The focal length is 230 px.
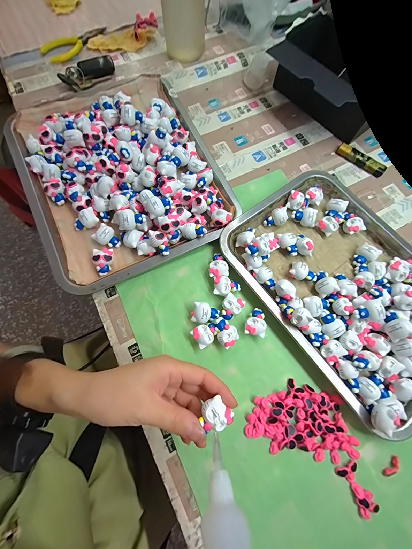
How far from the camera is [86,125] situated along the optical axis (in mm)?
323

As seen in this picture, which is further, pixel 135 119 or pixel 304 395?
pixel 135 119

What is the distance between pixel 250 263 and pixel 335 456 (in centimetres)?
23.2

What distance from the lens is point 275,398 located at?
0.258m

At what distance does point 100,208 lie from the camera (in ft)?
1.008

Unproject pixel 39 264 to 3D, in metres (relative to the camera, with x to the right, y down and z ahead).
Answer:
(-0.818, -0.047, 1.112)

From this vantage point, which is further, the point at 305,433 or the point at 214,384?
the point at 305,433

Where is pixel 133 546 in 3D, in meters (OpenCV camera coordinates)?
(-0.100, 0.377, 0.313)

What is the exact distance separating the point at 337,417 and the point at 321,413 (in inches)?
0.69

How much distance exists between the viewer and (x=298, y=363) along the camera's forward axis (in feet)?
0.905

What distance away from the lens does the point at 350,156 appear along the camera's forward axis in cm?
37.0

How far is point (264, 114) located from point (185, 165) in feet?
0.637

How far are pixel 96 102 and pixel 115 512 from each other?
1.901 feet

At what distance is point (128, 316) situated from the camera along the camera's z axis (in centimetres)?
28.8

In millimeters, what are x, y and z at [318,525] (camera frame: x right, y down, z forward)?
(115, 256, 230)

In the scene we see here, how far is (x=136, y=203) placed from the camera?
0.309 metres

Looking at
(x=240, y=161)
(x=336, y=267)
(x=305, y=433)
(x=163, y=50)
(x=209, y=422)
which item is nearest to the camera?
(x=209, y=422)

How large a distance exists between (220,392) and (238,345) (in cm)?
8.8

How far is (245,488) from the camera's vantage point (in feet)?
0.767

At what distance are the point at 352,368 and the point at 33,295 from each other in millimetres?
1271

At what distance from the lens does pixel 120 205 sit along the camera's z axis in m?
0.288

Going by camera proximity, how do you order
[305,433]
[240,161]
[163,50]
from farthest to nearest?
1. [163,50]
2. [240,161]
3. [305,433]

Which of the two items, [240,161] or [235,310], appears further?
[240,161]
